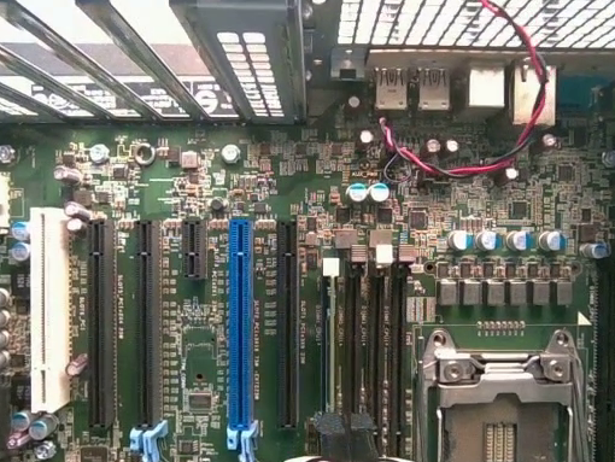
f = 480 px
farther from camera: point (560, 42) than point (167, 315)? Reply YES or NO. NO
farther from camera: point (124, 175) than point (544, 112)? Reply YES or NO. YES
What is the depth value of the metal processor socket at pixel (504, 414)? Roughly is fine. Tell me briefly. Estimated at 21 centimeters.
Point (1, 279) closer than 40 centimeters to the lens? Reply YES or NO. YES
